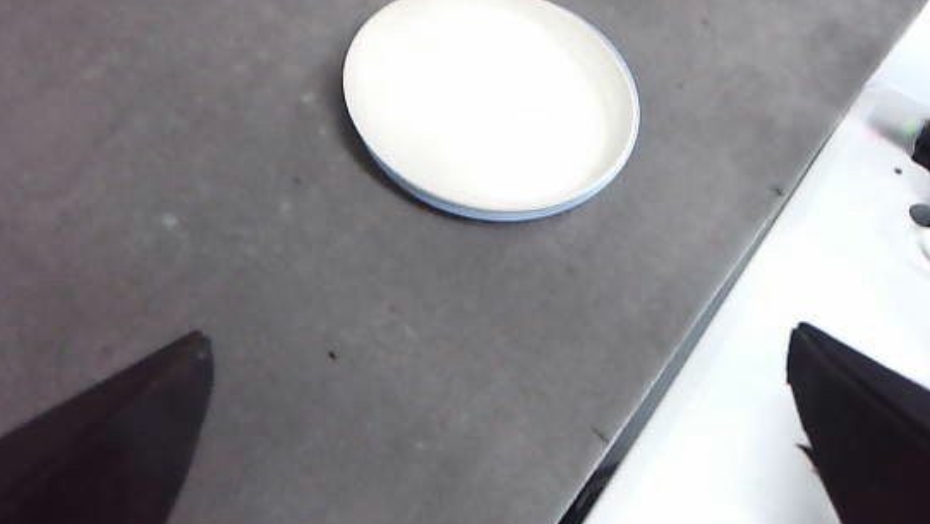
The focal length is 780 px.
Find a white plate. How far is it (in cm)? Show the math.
Location: (493, 102)
Endpoints: (345, 67), (633, 139)
Size in the image = √((633 − 345)² + (139 − 67)²) = 297 px
Physical size ≈ 20.5 cm
Distance from the camera = focal length × physical size ÷ size in the image = 780 × 20.5 ÷ 297 = 53.8 cm
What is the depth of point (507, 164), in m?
0.528
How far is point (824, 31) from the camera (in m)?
0.649
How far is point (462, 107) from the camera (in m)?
0.552
